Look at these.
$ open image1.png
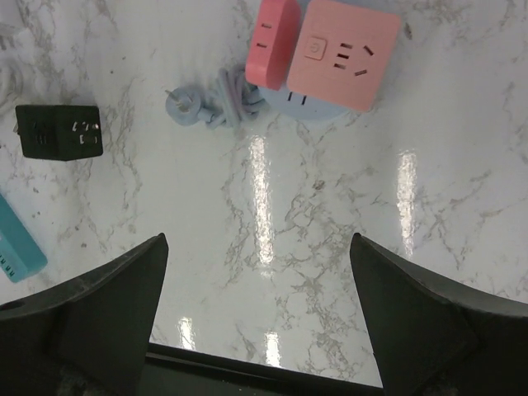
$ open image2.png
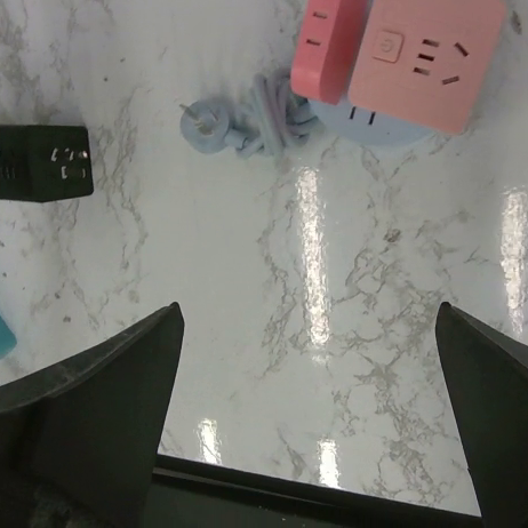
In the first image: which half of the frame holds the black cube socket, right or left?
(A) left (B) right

A

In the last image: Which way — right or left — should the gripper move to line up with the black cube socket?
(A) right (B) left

B

